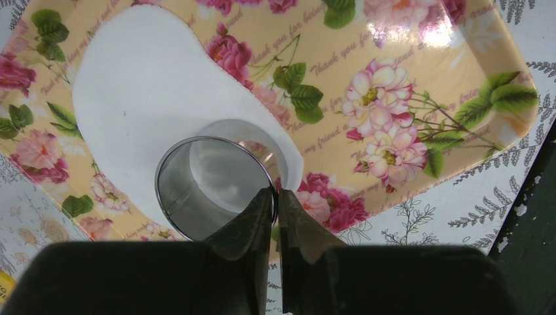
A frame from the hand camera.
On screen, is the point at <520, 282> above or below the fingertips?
below
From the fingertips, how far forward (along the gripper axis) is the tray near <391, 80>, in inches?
1.7
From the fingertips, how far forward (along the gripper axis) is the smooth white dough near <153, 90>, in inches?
2.3
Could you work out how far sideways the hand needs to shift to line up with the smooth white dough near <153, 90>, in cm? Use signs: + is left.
7.3
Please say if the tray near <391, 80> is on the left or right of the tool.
right
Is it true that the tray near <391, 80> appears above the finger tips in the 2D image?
yes
